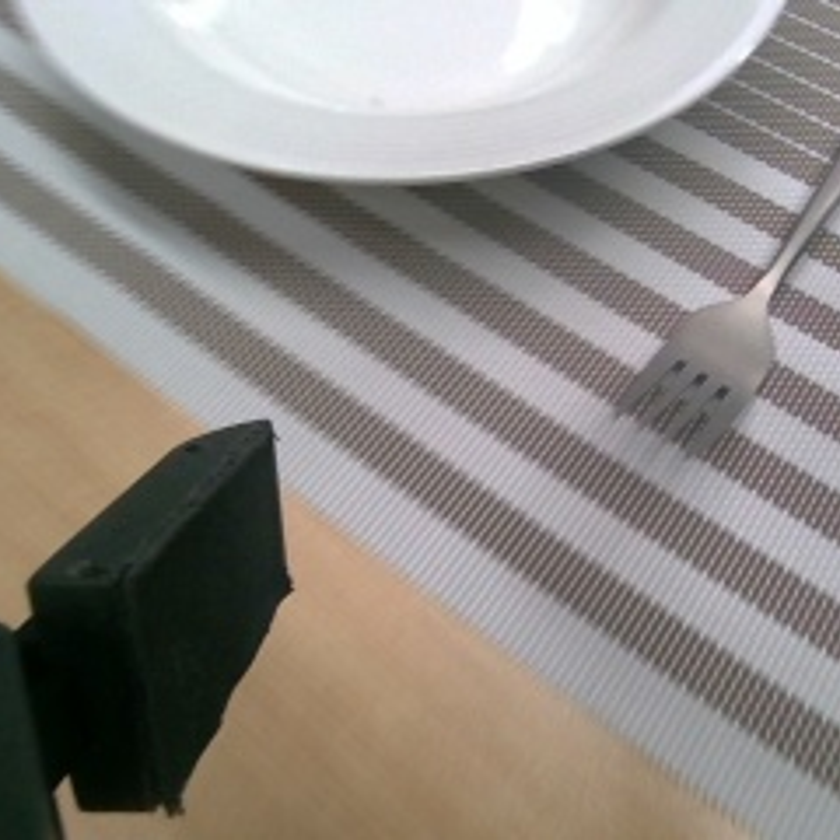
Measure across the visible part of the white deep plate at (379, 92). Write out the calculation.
Real span ≈ 14.1 cm
Edges: (89, 91), (705, 91)
Span in pixels = 705 − 89 = 616 px
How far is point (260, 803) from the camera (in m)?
0.142
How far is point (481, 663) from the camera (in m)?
0.154
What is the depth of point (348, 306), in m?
0.191
